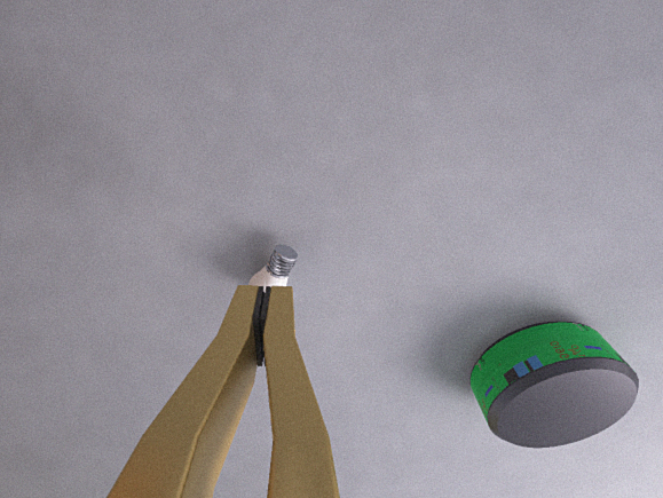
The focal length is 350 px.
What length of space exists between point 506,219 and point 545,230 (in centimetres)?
2.3

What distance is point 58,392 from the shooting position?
224 mm

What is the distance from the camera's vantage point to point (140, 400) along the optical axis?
0.234 m

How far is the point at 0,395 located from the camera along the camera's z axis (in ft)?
0.730

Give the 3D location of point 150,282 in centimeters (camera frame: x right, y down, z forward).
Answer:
(-9.5, 1.7, 18.2)

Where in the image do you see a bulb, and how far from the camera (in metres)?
[276, 268], 0.165 metres

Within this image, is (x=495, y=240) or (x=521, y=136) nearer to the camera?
(x=521, y=136)

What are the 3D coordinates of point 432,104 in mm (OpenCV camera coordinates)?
(40, -58, 144)

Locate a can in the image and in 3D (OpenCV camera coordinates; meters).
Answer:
(552,385), at (0.119, 0.073, 0.193)

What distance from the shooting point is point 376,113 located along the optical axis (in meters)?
0.144

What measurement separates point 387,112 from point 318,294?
0.324 ft

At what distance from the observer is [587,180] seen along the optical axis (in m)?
0.167

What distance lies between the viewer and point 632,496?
1.190ft

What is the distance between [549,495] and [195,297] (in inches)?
15.47

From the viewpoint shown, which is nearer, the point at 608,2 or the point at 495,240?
the point at 608,2

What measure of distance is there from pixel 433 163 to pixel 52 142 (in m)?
0.160

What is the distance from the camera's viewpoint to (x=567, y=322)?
211 mm

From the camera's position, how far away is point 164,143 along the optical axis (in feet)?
0.475
